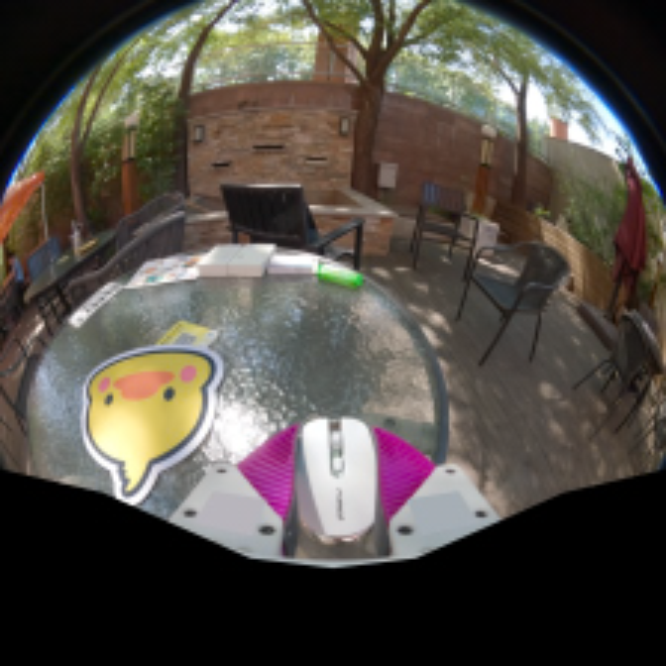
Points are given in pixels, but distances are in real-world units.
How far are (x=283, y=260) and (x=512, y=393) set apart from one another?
1442 millimetres

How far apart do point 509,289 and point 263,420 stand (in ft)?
5.593

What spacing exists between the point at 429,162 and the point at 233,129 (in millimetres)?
3373

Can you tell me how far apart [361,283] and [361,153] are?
12.499 feet

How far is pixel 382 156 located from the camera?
3587 mm

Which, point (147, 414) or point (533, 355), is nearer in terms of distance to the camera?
point (147, 414)

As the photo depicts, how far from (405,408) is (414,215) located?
12.894ft

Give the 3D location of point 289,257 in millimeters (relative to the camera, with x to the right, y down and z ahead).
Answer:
(-98, -169, 564)

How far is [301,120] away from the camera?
9.406 ft

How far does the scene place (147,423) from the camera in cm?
23.0

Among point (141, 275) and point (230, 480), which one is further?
point (141, 275)

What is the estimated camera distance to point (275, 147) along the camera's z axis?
10.112 feet

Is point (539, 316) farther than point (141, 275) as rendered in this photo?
Yes

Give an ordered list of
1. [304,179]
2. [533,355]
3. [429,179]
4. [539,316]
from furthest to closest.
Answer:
[429,179]
[304,179]
[533,355]
[539,316]

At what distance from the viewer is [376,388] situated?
0.313 meters

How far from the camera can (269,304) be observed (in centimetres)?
43.8

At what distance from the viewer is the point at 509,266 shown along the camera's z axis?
308.4 centimetres

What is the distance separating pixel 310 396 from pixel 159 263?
0.584 metres

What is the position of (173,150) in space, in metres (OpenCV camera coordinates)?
(-2.284, -2.607, 2.433)

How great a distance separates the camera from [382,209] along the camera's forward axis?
96.75 inches

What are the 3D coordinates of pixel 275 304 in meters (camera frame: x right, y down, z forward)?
(-0.101, -0.047, 0.440)

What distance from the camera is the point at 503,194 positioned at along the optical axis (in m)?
4.075

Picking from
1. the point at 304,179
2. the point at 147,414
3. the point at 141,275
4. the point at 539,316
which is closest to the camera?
the point at 147,414
